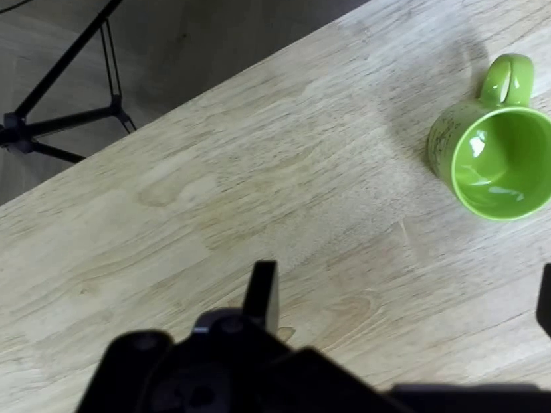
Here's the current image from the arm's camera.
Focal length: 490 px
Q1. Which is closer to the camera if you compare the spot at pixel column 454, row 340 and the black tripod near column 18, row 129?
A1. spot at pixel column 454, row 340

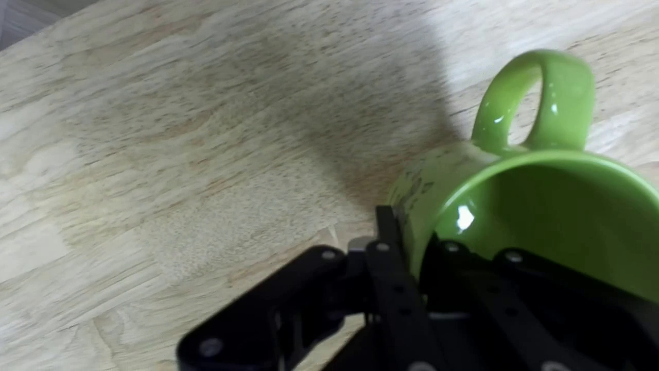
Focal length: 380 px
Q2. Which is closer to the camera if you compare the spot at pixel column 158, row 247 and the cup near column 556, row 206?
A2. cup near column 556, row 206

